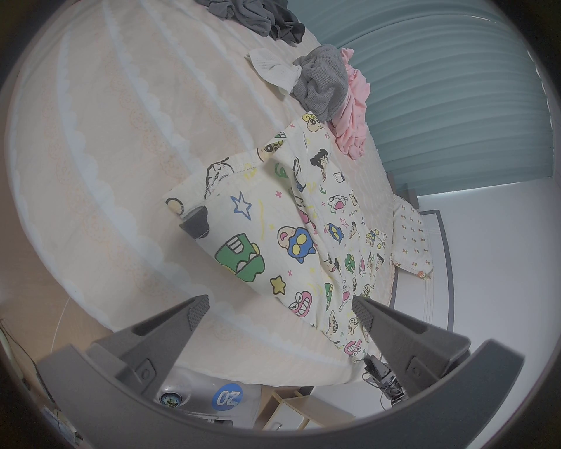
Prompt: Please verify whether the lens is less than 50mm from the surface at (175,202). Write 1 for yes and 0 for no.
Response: 0

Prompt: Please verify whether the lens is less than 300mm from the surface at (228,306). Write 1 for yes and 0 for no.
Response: 1

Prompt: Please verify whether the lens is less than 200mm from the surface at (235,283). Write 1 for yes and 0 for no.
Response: 1

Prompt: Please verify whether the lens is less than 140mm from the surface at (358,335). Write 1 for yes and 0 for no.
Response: 0

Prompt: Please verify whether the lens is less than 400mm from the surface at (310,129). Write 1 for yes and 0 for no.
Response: 1

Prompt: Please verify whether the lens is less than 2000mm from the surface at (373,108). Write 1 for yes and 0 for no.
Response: 1

